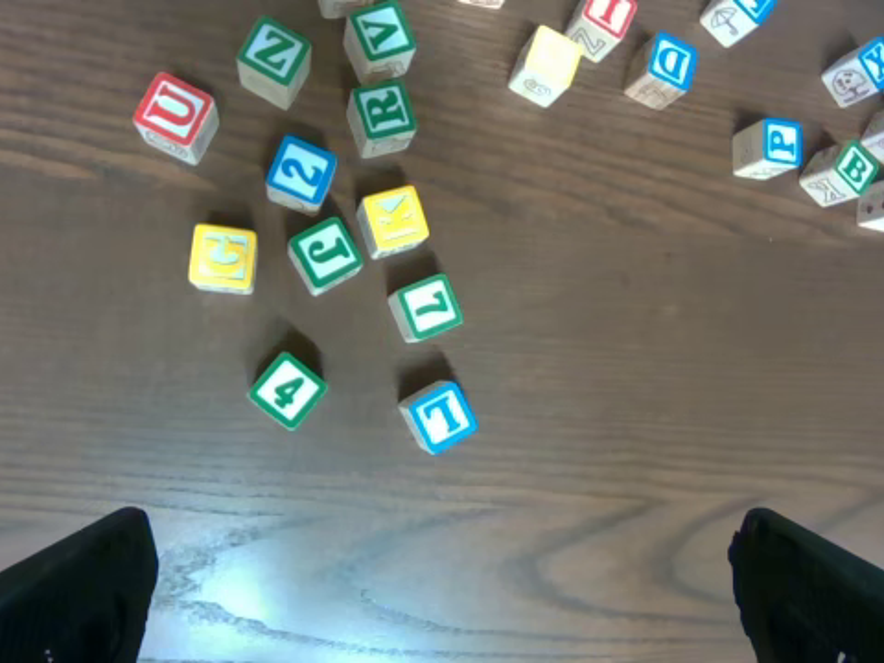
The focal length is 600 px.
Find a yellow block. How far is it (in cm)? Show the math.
Pixel: (223, 255)
Edges: (192, 256), (255, 262)
Span in pixels = √((255 − 192)² + (262 − 256)²) = 63 px
True span ≈ 3.0 cm
Depth = focal length × true span ÷ span in pixels = 600 × 3.0 ÷ 63 = 28.6 cm
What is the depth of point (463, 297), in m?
0.364
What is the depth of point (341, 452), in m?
0.342
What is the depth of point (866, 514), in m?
0.431
